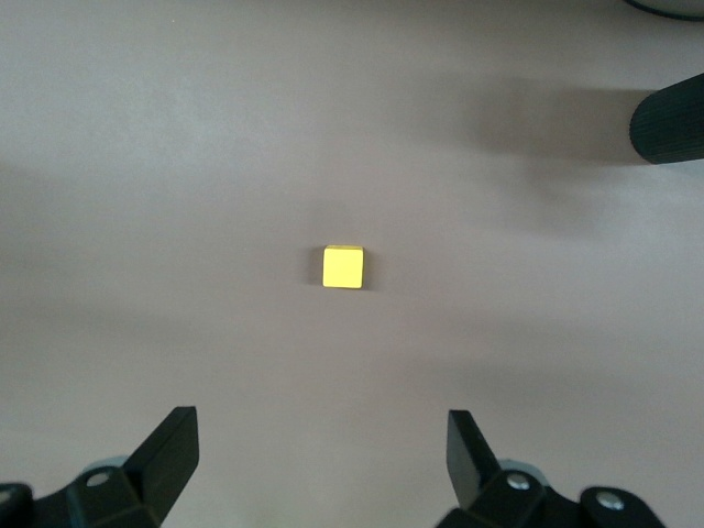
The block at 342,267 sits 544 millimeters from the camera.
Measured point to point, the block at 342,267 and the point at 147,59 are 378 millimeters apart.
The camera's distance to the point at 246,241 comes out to 593 millimeters.
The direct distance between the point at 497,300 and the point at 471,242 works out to 92 millimeters.
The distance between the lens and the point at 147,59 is 558 millimeters.
